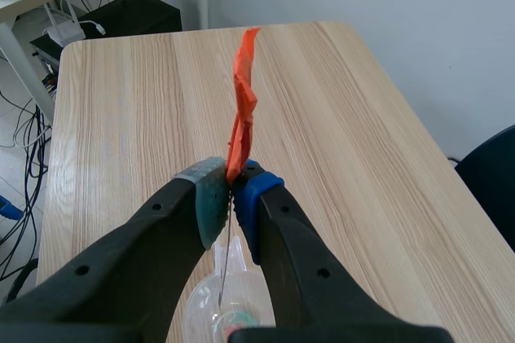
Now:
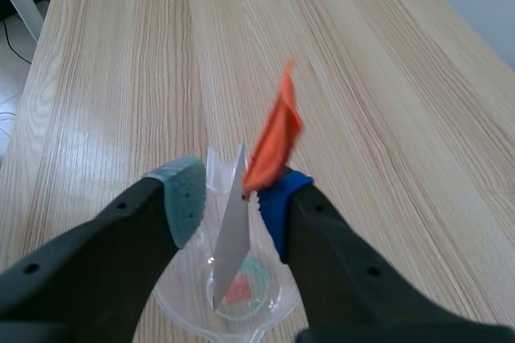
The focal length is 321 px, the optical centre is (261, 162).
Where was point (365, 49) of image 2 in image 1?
[325, 124]
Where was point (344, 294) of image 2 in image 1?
on the gripper
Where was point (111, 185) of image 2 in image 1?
hidden
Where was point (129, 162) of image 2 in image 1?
hidden
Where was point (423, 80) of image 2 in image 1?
[369, 152]
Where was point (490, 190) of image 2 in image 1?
[412, 246]
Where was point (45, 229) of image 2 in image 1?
hidden
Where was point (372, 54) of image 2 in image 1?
[331, 128]
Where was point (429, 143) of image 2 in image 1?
[372, 209]
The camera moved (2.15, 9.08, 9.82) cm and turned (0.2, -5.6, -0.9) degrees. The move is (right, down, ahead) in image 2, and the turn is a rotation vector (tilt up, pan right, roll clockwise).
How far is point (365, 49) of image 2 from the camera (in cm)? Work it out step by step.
Match in image 1: (325, 124)
Lens distortion: small
With the camera's turn undone = (325, 124) rotated by (-0.2, 5.6, 0.9) degrees = (359, 125)
Disparity in y = 125 - 49 = 76 px
Pixels from centre = 125 - 162 = -37 px
Depth = (focal length · move down - pixels from centre · move ahead) / disparity = (321 · 9.08 - (-37) · 9.82) / 76 = (2914.68 - (-363.34)) / 76 = 3278.02 / 76 = 43.1 cm
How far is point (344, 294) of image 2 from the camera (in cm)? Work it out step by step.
Match in image 1: it moves with the camera, so can't triangulate
Depth ≈ 6.5 cm
